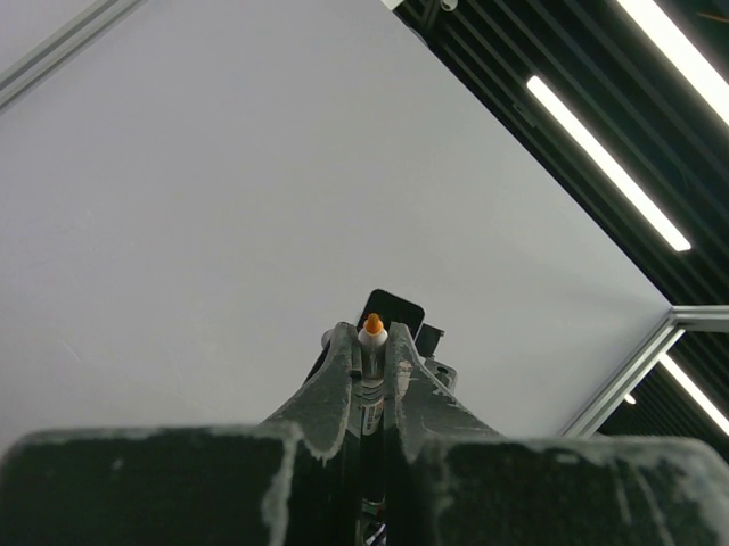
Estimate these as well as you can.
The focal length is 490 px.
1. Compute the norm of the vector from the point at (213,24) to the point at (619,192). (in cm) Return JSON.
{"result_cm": 244.4}
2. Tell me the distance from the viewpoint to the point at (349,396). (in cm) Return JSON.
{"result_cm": 9.0}
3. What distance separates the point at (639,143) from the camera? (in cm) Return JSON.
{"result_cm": 230.7}
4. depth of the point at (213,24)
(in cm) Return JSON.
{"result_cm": 82.4}
